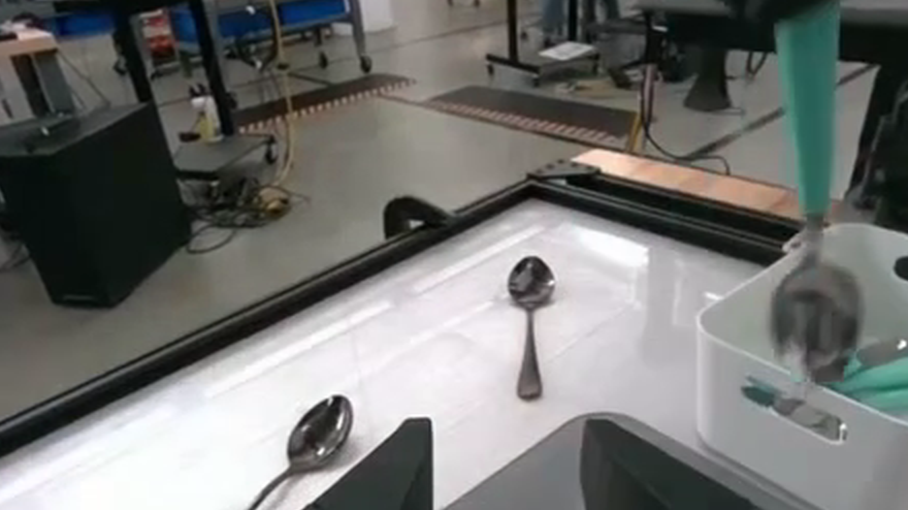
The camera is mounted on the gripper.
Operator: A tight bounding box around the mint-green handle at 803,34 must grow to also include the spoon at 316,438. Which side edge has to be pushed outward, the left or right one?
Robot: left
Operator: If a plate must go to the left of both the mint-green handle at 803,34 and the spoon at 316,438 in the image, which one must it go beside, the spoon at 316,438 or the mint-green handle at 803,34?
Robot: the spoon
